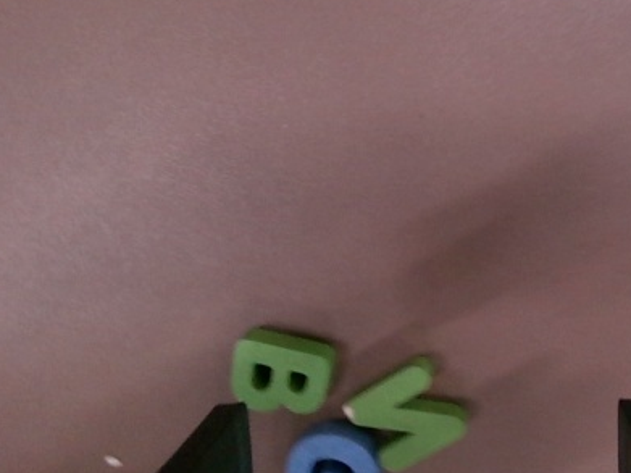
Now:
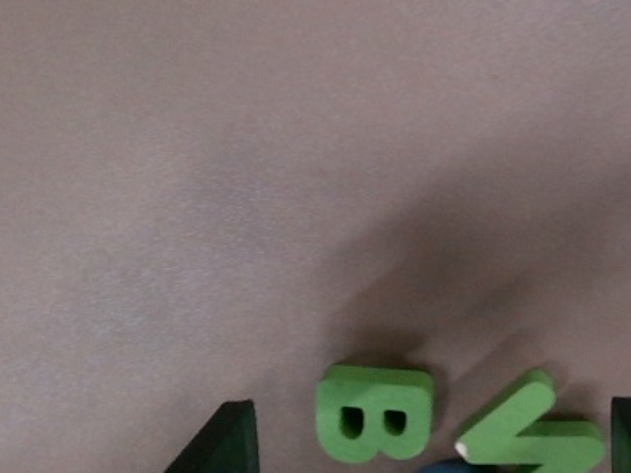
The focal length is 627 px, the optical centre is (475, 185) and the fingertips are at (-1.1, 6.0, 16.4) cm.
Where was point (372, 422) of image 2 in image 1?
[278, 379]
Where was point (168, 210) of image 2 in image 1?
[131, 178]
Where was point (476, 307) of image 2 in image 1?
[380, 298]
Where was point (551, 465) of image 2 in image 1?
[419, 435]
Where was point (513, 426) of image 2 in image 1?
[394, 400]
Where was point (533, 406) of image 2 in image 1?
[412, 385]
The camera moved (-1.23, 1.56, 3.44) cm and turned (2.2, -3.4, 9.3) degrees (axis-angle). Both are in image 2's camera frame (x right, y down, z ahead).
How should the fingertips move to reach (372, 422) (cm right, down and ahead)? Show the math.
Match in image 1: (278, 379)
Lens distortion: small
With the camera's turn undone = (278, 379) rotated by (-2.2, 3.4, -9.3) degrees = (351, 429)
Disparity in x = 351 - 372 = -21 px
Pixels from centre = 351 - 475 = -124 px
Depth = (focal length × move right - pixels from centre × move ahead) / disparity = (627 × (-1.23) - (-124) × 3.44) / (-21) = (-771.21 - (-426.56)) / (-21) = -344.65 / (-21) = 16.4 cm
Right of the camera = (x - centre x) × depth / focal length = (372 - 475) × 16.4 / 627 = -2.7 cm
Down from the camera = (y - centre y) × depth / focal length = (422 - 185) × 16.4 / 627 = 6.2 cm
Offset = (right, down, depth) - fingertips = (-2.7, 6.2, 16.4) - (-1.1, 6.0, 16.4) = (-1.6, 0.2, 0.0) cm
Between the fingers? yes
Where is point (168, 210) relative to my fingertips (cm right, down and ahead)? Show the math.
Match in image 1: (131, 178)
Lens distortion: small
With the camera's turn undone = (131, 178) rotated by (-2.2, 3.4, -9.3) degrees = (182, 253)
Disparity in y = 253 - 210 = 43 px
Pixels from centre = 253 - 185 = 68 px
Depth = (focal length × move down - pixels from centre × move ahead) / disparity = (627 × 1.56 - 68 × 3.44) / 43 = (978.12 - 233.92) / 43 = 744.2 / 43 = 17.3 cm
Right of the camera = (x - centre x) × depth / focal length = (168 - 475) × 17.3 / 627 = -8.5 cm
Down from the camera = (y - centre y) × depth / focal length = (210 - 185) × 17.3 / 627 = 0.7 cm
Offset = (right, down, depth) - fingertips = (-8.5, 0.7, 17.3) - (-1.1, 6.0, 16.4) = (-7.4, -5.3, 0.9) cm
Between the fingers? no
